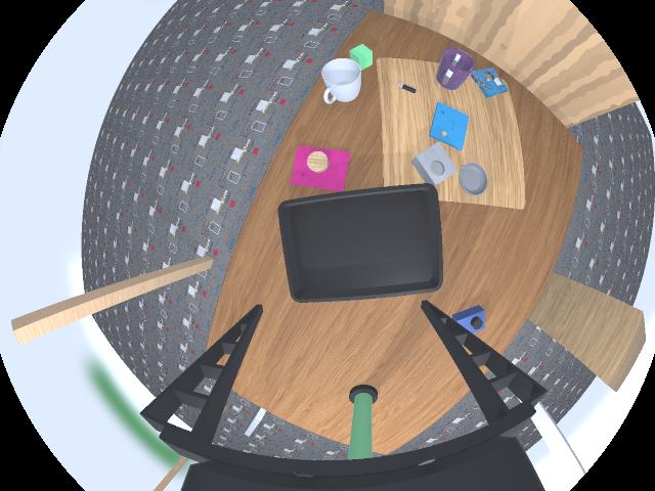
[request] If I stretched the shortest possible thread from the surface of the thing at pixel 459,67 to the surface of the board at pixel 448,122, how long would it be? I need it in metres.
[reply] roughly 0.063 m
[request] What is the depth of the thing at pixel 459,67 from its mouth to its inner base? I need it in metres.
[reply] roughly 0.091 m
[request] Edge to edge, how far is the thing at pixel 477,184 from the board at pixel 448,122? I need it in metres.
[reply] roughly 0.036 m
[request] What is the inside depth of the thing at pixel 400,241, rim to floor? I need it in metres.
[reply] roughly 0.053 m
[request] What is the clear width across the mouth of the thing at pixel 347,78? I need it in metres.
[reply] roughly 0.084 m
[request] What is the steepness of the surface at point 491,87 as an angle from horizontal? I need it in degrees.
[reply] roughly 1°
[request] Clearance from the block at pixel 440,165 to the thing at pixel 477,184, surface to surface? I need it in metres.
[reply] roughly 0.019 m
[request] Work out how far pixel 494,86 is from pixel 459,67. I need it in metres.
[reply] roughly 0.130 m
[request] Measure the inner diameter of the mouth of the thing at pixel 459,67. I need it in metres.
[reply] roughly 0.074 m
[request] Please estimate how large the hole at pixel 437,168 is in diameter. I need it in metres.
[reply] roughly 0.034 m
